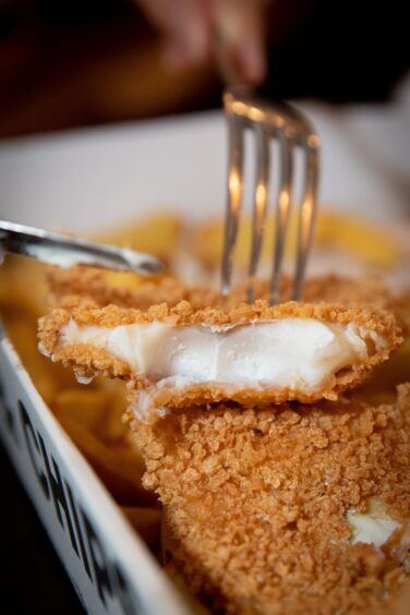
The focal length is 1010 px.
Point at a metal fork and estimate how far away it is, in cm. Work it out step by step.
Location: (287, 140)
Edges: (265, 103), (272, 301)
Apparent span = √((272 - 265)² + (301 - 103)²) = 198 px
True span ≈ 5.7 cm
Distance from the camera = focal length · true span / apparent span = 1010 · 5.7 / 198 = 29.1 cm
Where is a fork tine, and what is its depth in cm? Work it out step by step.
Location: (232, 197)
Edges: (226, 296), (237, 117)
Apparent span = √((237 - 226)² + (296 - 117)²) = 179 px
True span ≈ 4.8 cm
Distance from the camera = focal length · true span / apparent span = 1010 · 4.8 / 179 = 27.1 cm
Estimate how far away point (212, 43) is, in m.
0.350
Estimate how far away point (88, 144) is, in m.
0.356
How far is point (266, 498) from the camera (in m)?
0.201
